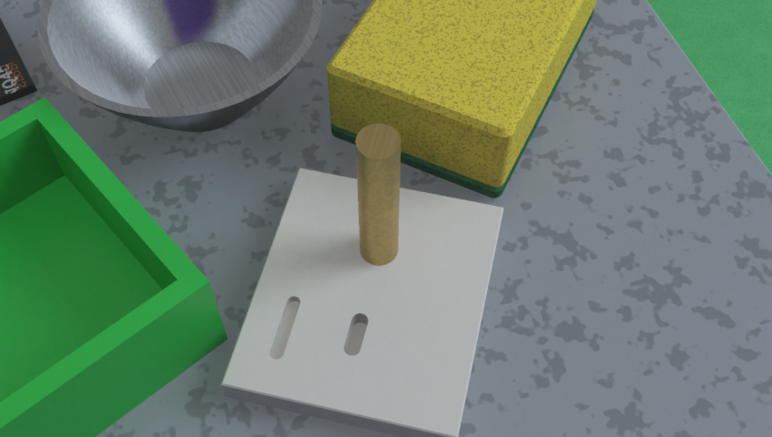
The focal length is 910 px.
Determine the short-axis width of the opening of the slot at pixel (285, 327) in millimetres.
About 5 mm
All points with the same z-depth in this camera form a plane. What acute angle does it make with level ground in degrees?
About 34°
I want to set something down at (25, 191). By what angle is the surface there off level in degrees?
About 89°
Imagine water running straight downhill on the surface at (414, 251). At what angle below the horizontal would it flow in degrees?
About 0°
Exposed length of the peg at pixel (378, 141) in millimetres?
About 60 mm
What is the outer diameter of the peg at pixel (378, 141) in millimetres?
About 13 mm
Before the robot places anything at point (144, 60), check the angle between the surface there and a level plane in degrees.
About 53°
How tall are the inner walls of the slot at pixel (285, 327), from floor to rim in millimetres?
About 3 mm
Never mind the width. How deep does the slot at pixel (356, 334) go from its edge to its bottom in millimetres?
About 7 mm
